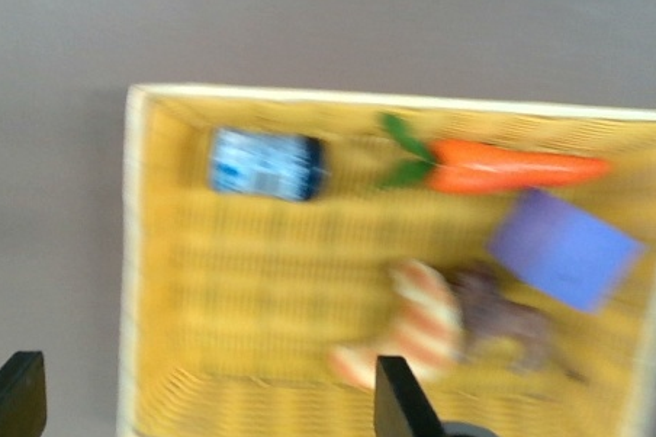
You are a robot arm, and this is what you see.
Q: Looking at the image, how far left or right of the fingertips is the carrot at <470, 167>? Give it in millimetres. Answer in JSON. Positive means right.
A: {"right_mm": 171}
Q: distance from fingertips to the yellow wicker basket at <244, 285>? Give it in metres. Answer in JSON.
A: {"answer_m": 0.299}
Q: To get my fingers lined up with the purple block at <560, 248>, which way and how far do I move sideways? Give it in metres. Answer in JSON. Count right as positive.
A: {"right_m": 0.229}
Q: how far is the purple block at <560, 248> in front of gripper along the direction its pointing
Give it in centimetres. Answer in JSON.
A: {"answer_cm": 22.5}
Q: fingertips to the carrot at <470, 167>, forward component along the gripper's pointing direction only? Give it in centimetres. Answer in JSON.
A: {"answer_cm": 24.6}
